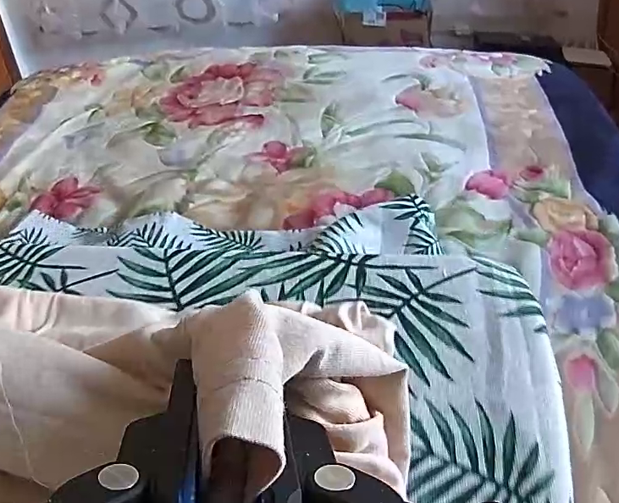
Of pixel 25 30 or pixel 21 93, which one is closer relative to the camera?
pixel 21 93

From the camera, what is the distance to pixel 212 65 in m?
1.27

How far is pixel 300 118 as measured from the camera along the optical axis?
3.421 ft

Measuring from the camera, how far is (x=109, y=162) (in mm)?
962

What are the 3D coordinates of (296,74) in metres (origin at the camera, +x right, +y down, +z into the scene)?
(-0.022, -0.416, 1.197)

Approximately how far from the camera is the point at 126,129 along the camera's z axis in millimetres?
1055

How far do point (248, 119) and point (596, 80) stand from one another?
4.375ft

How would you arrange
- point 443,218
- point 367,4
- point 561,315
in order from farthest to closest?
1. point 367,4
2. point 443,218
3. point 561,315

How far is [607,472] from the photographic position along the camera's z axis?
0.45 meters

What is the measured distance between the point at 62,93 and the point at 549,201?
114.1 cm

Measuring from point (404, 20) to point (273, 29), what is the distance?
531 millimetres

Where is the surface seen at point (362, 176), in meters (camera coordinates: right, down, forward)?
(0.091, -0.125, 0.882)

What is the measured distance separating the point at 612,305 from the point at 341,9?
1.39 metres

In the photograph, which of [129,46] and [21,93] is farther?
[129,46]

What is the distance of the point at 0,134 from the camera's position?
1.04 metres

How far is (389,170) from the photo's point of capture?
89.1 centimetres

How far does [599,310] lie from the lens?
2.020 ft
